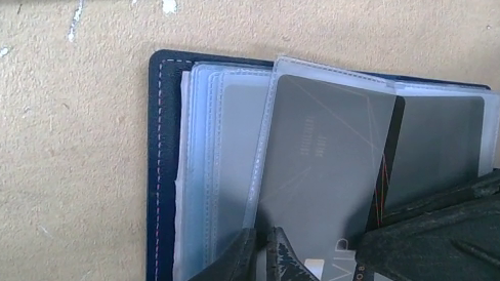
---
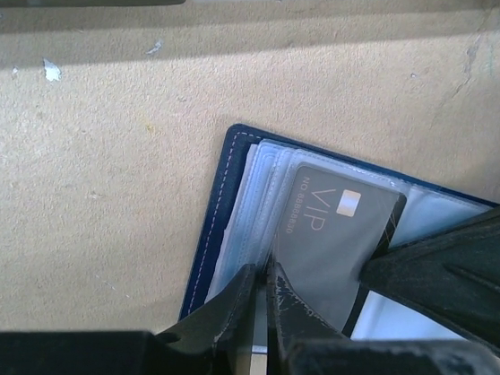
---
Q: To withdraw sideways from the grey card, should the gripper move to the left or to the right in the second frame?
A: left
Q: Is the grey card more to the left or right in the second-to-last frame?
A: right
